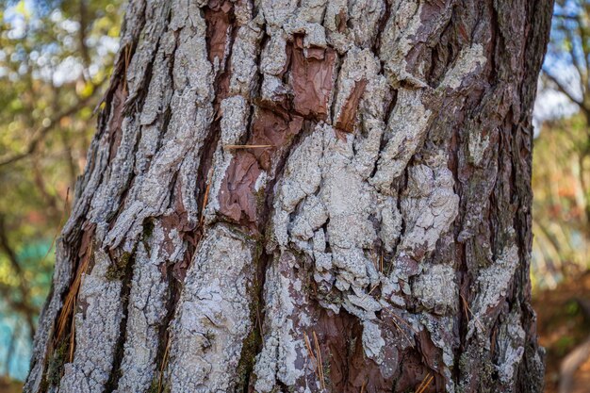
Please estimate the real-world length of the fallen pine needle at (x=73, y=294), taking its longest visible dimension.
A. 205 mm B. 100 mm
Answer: B. 100 mm
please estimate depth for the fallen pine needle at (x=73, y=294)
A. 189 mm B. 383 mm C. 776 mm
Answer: C. 776 mm
